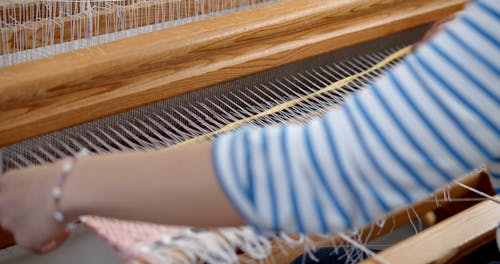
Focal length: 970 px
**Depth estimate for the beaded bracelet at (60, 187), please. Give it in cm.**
The beaded bracelet at (60, 187) lies at roughly 83 centimetres from the camera.

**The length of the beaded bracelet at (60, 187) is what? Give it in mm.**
Along its longest axis, the beaded bracelet at (60, 187) measures 65 millimetres.

